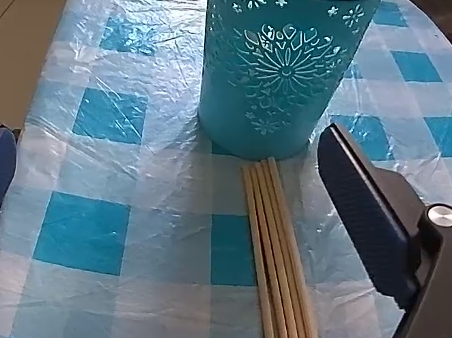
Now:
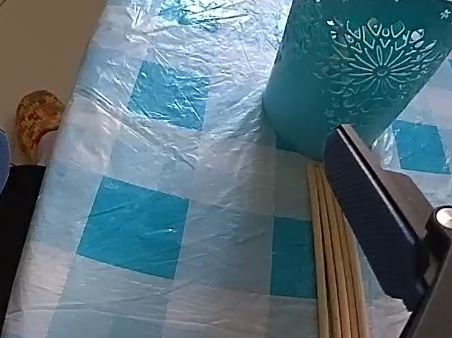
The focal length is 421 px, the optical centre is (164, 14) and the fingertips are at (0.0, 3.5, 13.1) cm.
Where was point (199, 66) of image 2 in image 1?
[137, 88]
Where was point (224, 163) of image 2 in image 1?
[162, 171]
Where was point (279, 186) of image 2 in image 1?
[216, 188]
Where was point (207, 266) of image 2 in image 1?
[151, 263]
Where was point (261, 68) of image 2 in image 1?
[196, 83]
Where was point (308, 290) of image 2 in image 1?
[249, 279]
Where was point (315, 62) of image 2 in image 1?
[227, 71]
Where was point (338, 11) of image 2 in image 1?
[236, 23]
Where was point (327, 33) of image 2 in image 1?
[231, 44]
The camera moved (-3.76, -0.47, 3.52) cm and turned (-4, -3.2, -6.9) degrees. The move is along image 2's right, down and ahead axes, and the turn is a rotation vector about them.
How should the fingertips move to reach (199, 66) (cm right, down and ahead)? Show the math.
In image 1: (137, 88)
Lens distortion: small
Without the rotation = (137, 88) rotated by (4, 3.2, 6.9) degrees = (154, 56)
Shift in x = 154 − 199 = -45 px
Pixels from centre = 154 − 164 = -10 px
Depth = (focal length × move right − pixels from centre × move ahead) ÷ shift = (421 × (-3.76) − (-10) × 3.52) ÷ (-45) = (-1582.96 − (-35.2)) ÷ (-45) = -1547.76 ÷ (-45) = 34.4 cm
Right of the camera = (x − centre x) × depth ÷ focal length = (199 − 164) × 34.4 ÷ 421 = 2.9 cm
Down from the camera = (y − centre y) × depth ÷ focal length = (66 − 14) × 34.4 ÷ 421 = 4.2 cm
Offset = (right, down, depth) − fingertips = (2.9, 4.2, 34.4) − (0.0, 3.5, 13.1) = (2.9, 0.7, 21.3) cm
Between the fingers? no
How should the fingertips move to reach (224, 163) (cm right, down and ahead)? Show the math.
In image 1: (162, 171)
Lens distortion: too large to triangulate
Depth by eye ≈ 26.9 cm
Right of the camera ≈ 4.0 cm
Down from the camera ≈ 10.0 cm
Offset = (right, down, depth) − fingertips = (4.0, 10.0, 26.9) − (0.0, 3.5, 13.1) = (4.0, 6.5, 13.8) cm
Between the fingers? no
